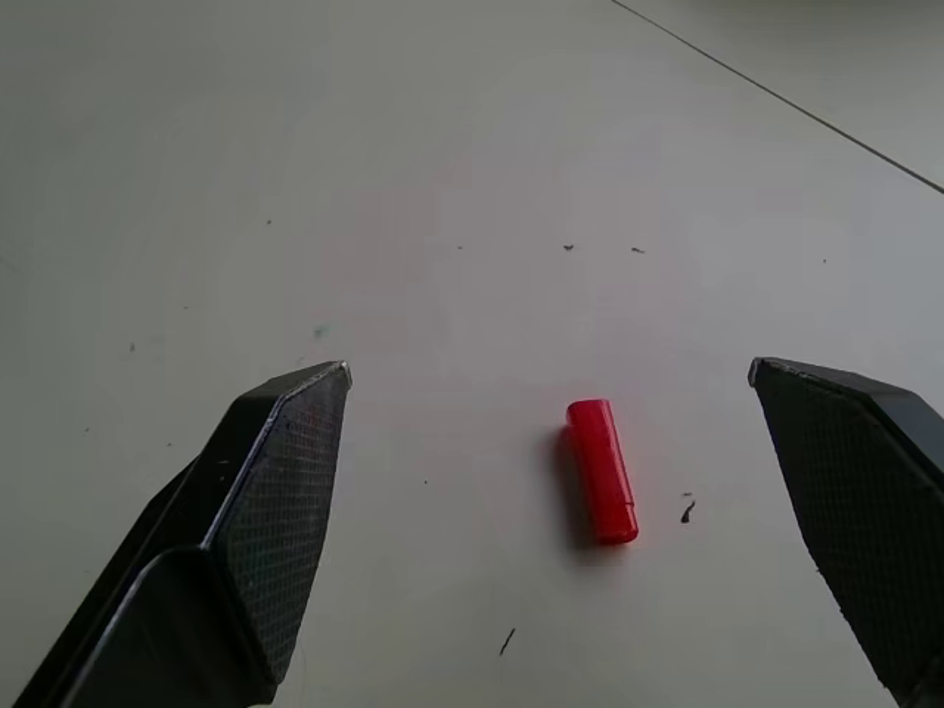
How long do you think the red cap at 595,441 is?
0.034 meters.

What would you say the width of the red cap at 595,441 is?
I'd estimate 0.010 meters.

